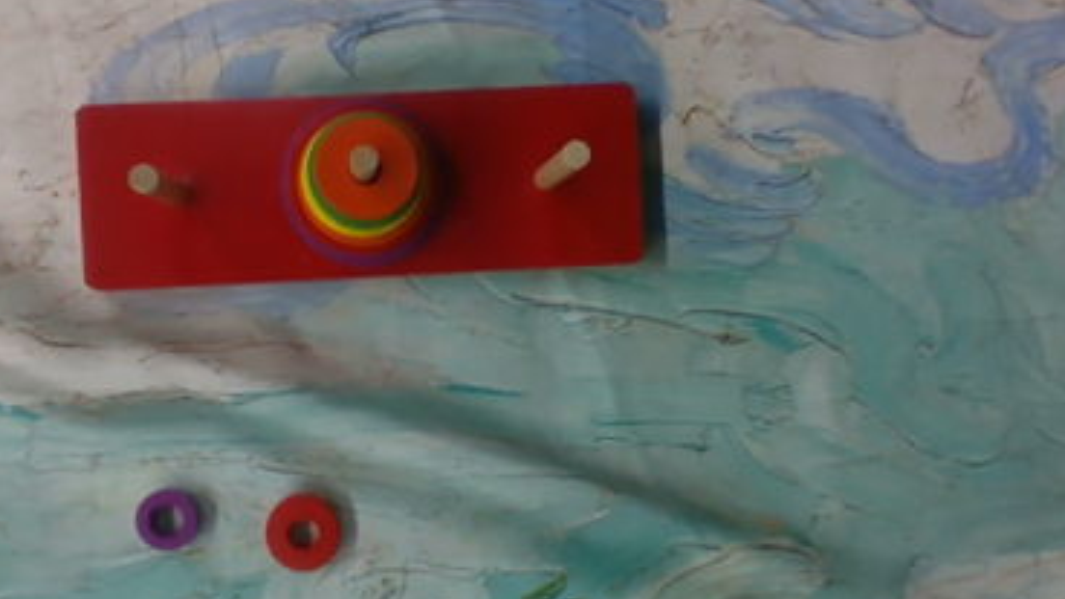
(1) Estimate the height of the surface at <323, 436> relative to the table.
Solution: 0.0 centimetres
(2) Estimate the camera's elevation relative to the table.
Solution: 42.8 centimetres
